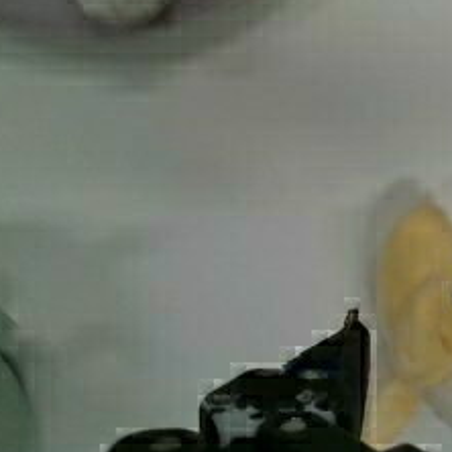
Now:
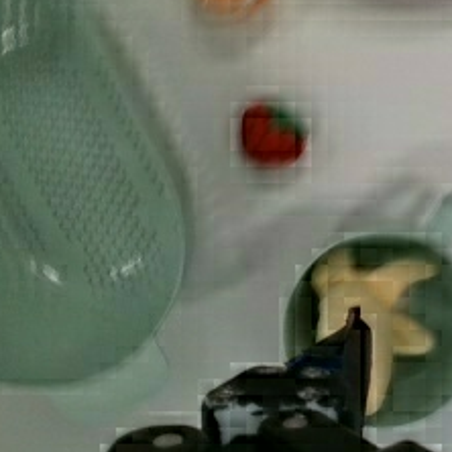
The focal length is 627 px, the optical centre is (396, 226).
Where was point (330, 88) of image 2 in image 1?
out of view
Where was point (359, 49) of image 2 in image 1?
out of view
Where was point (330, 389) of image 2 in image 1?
on the gripper
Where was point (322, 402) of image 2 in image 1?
on the gripper
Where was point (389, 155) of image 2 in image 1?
out of view
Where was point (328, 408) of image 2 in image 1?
on the gripper
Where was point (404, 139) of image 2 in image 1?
out of view
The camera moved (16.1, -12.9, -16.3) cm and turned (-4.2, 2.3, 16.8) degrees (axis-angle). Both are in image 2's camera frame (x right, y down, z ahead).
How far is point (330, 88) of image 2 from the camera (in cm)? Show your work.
Match in image 1: out of view, so can't triangulate
Depth by eye ≈ 42.3 cm
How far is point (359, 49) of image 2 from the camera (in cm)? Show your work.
Match in image 1: out of view, so can't triangulate
Depth by eye ≈ 42.4 cm
